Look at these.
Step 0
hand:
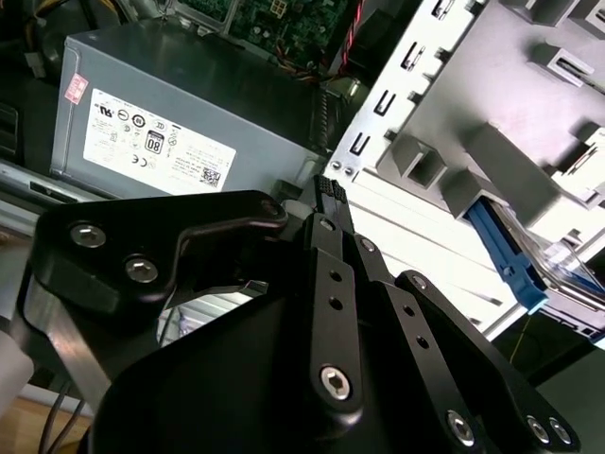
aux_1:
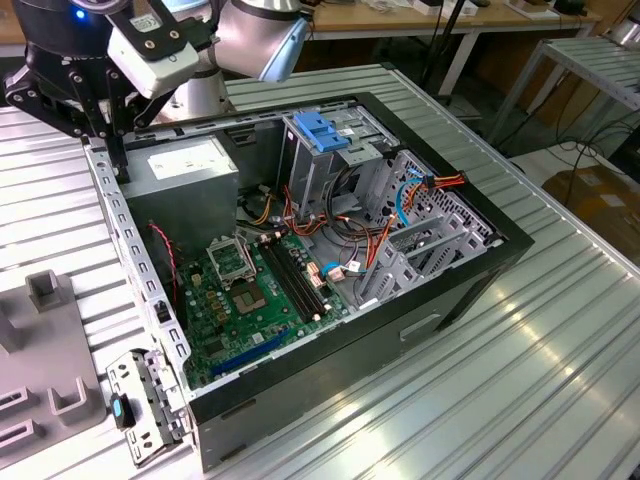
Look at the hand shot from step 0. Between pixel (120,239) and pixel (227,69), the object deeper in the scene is pixel (227,69).
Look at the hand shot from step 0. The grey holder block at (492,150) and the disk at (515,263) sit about 10.0 centimetres from each other.
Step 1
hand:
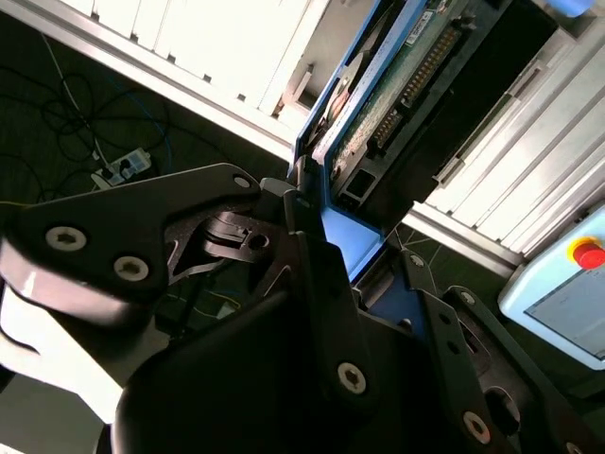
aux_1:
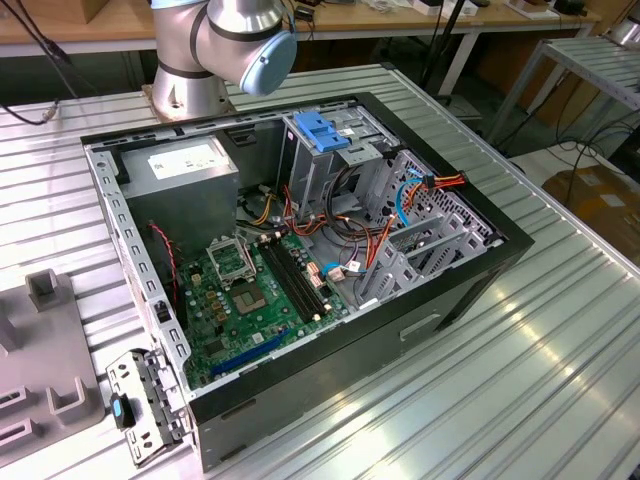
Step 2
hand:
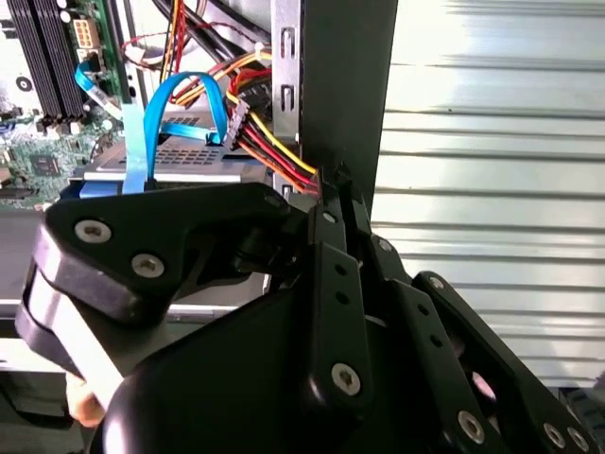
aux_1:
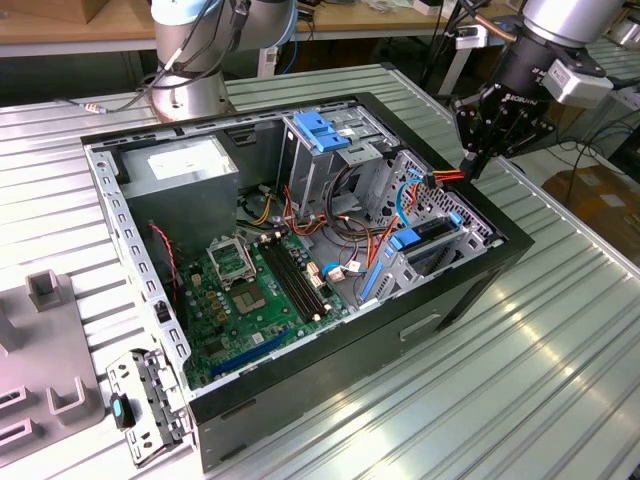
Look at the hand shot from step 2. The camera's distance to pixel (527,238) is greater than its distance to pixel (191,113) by 8.5 centimetres.
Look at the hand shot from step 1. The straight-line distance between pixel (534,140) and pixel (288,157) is 26.8 centimetres.
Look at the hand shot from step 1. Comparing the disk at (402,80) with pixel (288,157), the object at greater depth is pixel (288,157).
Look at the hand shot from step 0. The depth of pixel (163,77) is 18.7 centimetres.
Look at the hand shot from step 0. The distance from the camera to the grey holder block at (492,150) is 31.3 centimetres.
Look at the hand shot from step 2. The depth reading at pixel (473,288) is 44.5 centimetres.
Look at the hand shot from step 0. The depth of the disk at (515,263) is 27.0 centimetres.
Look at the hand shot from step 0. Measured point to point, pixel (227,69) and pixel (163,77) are 6.5 centimetres apart.
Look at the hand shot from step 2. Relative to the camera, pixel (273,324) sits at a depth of 8.0 centimetres.
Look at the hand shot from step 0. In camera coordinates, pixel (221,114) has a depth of 19.2 centimetres.
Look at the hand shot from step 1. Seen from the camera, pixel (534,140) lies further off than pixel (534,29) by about 29.9 centimetres.
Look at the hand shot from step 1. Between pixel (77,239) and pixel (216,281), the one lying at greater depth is pixel (216,281).
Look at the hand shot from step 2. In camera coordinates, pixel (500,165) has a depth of 36.3 centimetres.
